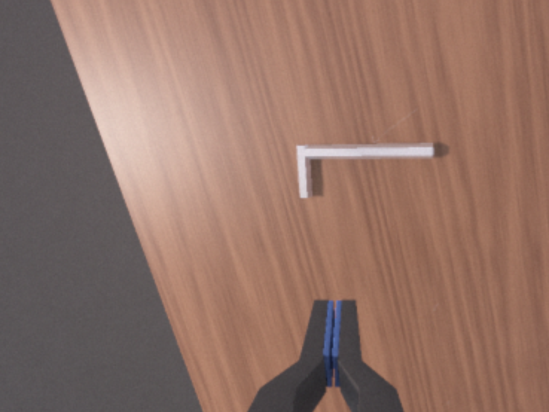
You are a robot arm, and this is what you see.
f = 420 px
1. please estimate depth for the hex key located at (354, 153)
251 mm
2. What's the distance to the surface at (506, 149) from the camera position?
222 mm
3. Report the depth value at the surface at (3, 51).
1614 mm
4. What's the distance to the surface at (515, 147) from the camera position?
220 mm
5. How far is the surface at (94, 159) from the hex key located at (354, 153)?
1466 mm
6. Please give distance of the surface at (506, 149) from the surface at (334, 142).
101 mm
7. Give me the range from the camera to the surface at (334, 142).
262 mm
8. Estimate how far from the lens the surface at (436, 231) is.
246 mm
